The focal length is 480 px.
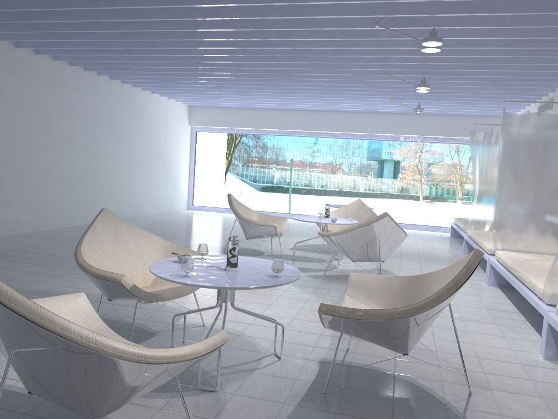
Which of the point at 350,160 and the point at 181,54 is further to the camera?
the point at 350,160

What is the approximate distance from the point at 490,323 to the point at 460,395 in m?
1.52

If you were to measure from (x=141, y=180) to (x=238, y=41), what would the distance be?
482 centimetres

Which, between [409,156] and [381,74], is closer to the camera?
[381,74]

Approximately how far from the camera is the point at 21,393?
2214 mm

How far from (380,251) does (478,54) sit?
94.5 inches

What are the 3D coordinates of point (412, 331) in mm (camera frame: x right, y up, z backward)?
(629, -578, -2281)

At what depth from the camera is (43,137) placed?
6890 millimetres

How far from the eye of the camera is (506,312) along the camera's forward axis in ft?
13.6

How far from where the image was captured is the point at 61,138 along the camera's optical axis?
725 centimetres

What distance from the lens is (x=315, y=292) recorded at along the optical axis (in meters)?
4.44

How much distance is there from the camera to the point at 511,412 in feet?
7.66

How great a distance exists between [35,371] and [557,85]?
7177 mm

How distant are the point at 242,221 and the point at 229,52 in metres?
2.07

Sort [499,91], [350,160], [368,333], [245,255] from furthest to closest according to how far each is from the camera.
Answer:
1. [350,160]
2. [499,91]
3. [245,255]
4. [368,333]

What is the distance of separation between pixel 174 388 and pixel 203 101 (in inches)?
348

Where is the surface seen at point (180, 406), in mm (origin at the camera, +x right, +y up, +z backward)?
(-445, -890, -2188)

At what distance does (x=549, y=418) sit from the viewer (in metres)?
2.30

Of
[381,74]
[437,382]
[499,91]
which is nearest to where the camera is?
[437,382]

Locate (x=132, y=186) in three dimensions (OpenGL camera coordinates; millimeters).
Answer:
(-2807, 434, -9270)

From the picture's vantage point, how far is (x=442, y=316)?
3919 millimetres

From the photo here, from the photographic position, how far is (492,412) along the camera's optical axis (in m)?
2.32

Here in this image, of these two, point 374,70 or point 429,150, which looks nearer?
point 374,70
